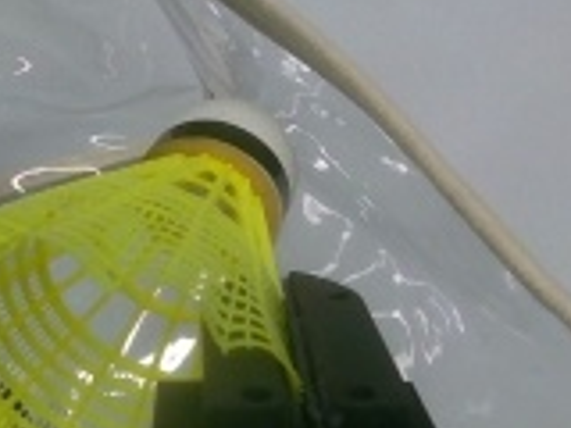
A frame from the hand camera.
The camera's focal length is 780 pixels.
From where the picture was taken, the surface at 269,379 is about 3.4 in away.
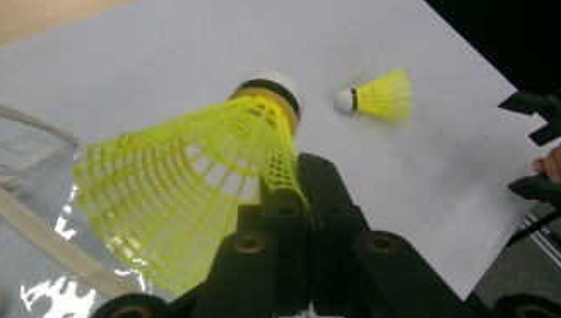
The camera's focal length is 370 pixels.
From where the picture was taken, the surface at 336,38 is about 20.1 in away.
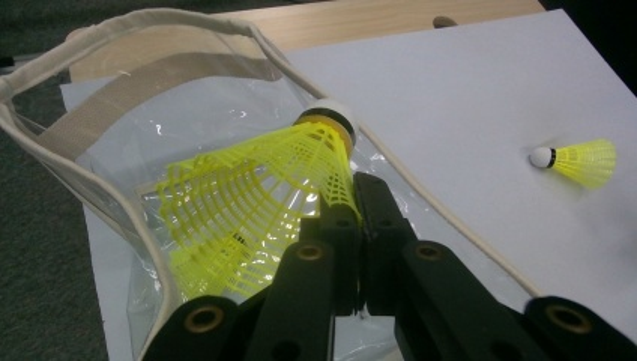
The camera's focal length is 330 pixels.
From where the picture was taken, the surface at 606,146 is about 15.7 in away.
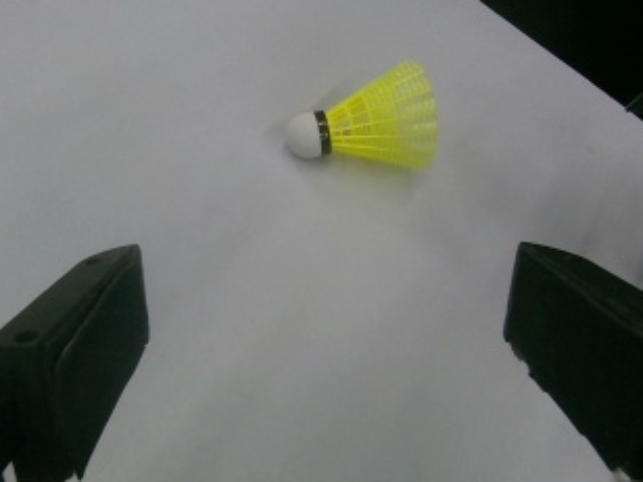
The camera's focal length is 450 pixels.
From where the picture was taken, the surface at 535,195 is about 13.0 in away.
